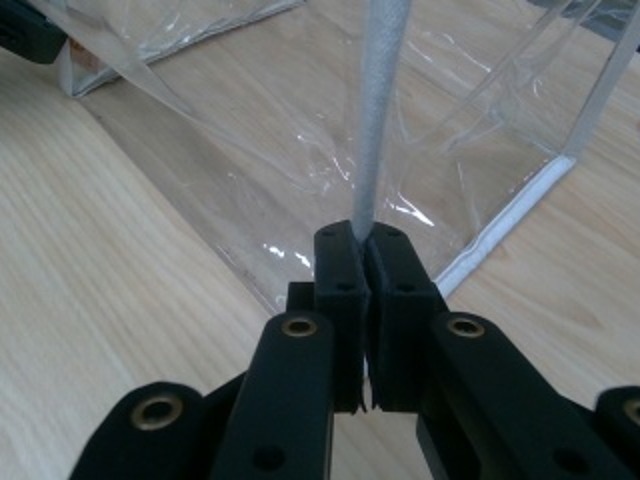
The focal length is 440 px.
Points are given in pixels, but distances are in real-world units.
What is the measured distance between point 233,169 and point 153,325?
0.319 feet

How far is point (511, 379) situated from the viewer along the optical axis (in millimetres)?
62

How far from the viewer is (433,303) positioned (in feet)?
0.256

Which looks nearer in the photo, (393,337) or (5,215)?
(393,337)

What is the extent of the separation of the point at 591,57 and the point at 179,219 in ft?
1.086

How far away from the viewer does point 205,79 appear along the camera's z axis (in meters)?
0.286

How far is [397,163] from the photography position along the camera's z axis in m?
0.254

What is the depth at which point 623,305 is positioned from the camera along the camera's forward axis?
0.680 ft

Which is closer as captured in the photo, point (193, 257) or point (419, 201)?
point (193, 257)

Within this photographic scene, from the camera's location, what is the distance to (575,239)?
0.229 meters

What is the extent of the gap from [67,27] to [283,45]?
141mm

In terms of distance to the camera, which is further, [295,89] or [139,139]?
[295,89]

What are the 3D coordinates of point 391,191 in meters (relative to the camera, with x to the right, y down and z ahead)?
(0.039, -0.027, 0.241)

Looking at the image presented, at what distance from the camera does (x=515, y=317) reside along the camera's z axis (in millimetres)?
200

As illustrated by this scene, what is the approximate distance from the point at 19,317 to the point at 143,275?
0.174ft

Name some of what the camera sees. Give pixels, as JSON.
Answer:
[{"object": "piping", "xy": [373, 121]}]

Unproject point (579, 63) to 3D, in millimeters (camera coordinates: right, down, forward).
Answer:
(196, -134, 330)

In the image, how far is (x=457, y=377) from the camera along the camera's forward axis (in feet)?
0.211
